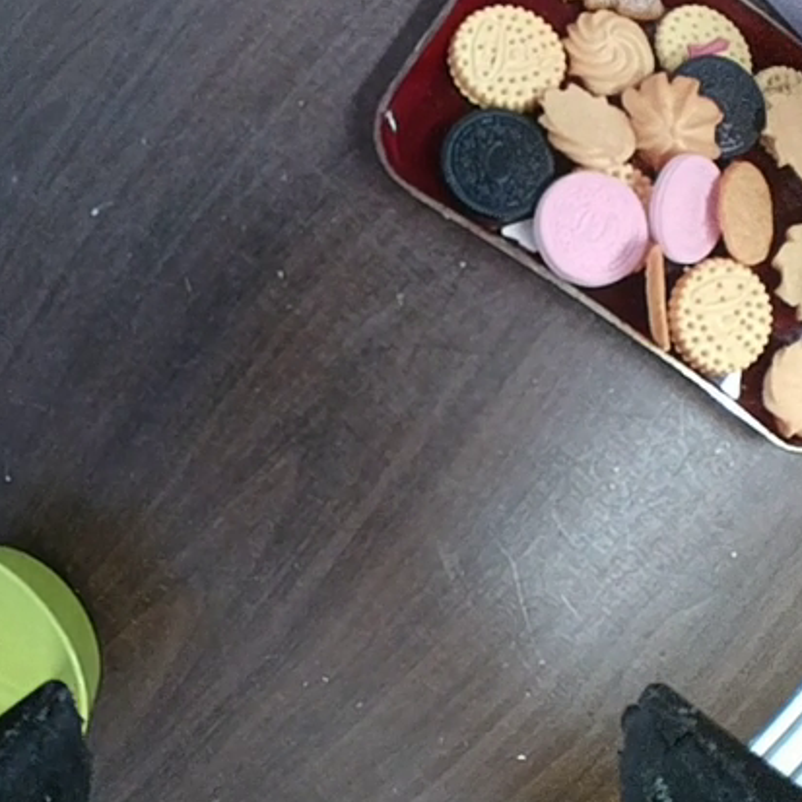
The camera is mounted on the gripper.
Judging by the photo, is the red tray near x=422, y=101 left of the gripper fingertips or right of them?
Right

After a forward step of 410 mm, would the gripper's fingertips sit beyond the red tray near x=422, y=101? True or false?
True

